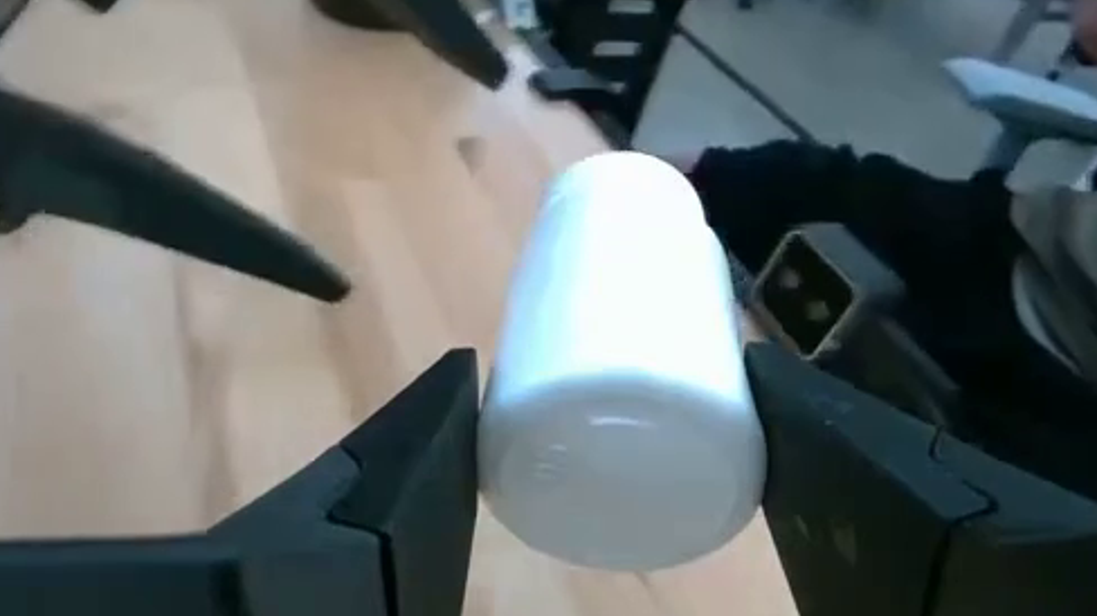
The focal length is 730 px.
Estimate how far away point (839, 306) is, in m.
0.291
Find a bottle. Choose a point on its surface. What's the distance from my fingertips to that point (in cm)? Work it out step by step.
Where the fingertips would meet: at (603, 372), depth: about 11.0 cm
Bottle: at (623, 439), depth: about 9.0 cm
Ahead = object depth - fingertip depth = 9.0 - 11.0 = -2.0 cm
Right of the fingertips: about 0.1 cm
Down from the fingertips: about 0.5 cm
Straight-line distance = sqrt(ahead^2 + right^2 + down^2) = sqrt((-2.0)^2 + 0.1^2 + 0.5^2) = 2.1 cm
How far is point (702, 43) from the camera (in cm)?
259.9
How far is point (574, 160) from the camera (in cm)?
40.8
